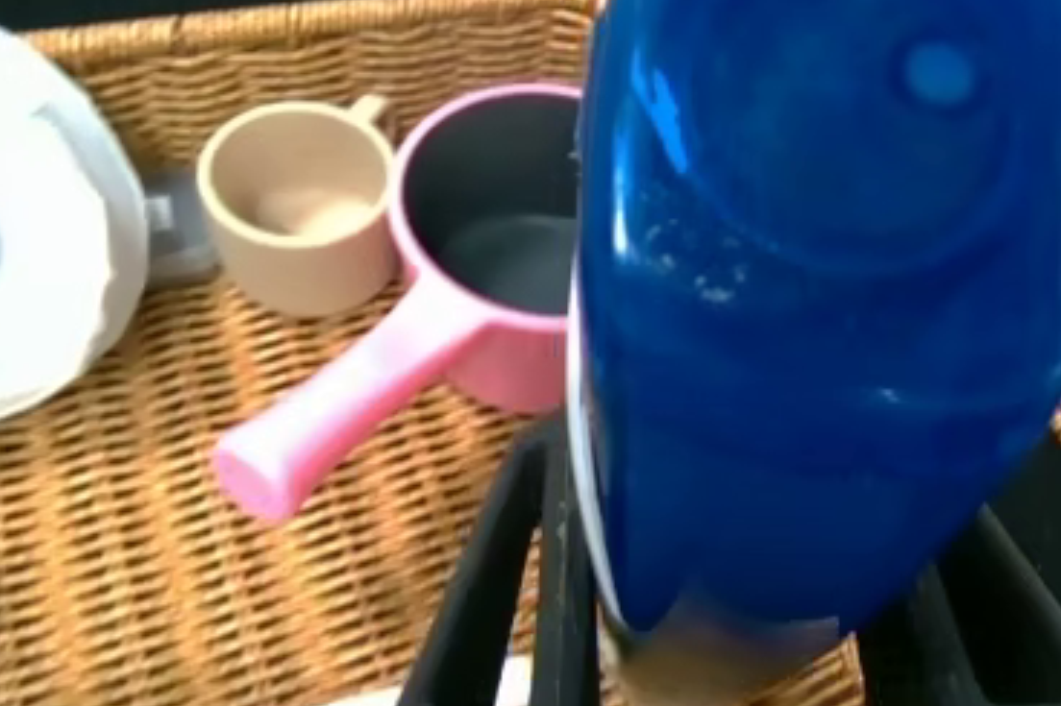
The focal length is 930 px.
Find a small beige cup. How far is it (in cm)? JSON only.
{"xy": [295, 168], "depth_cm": 28.8}
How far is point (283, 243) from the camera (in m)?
0.256
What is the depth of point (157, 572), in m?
0.250
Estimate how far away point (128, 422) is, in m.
0.269
